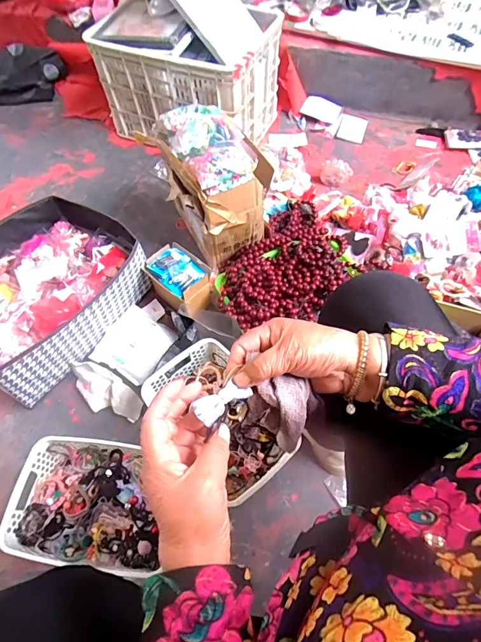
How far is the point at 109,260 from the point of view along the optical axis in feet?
2.948

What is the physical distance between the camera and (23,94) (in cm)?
150.8

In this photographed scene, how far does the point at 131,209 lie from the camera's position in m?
1.182

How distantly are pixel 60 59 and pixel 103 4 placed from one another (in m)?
0.268

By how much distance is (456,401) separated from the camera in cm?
31.2

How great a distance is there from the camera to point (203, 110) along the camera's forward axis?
884 mm

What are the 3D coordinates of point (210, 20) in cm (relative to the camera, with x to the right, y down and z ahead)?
(-9.2, -91.7, 115.5)

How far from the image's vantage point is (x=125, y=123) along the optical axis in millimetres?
1333

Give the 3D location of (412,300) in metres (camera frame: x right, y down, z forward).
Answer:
(0.189, -0.023, 0.415)

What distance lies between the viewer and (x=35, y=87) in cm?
151.9

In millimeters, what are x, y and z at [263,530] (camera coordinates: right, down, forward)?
(42, 393, 709)

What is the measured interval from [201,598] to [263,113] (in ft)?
4.520

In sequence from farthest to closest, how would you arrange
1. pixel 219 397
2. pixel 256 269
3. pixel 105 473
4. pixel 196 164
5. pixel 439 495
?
pixel 256 269, pixel 196 164, pixel 105 473, pixel 219 397, pixel 439 495

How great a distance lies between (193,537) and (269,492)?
0.524m

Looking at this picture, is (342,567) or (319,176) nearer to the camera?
(342,567)

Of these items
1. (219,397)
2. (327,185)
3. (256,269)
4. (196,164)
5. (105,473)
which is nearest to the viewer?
(219,397)

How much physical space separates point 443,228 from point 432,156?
427 millimetres

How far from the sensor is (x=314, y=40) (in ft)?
4.299

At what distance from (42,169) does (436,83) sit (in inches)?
52.98

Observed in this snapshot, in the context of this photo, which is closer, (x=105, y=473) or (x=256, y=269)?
(x=105, y=473)

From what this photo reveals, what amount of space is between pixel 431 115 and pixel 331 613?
150.3 cm

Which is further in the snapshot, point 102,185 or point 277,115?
point 277,115

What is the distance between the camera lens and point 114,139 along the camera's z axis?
137.7 cm
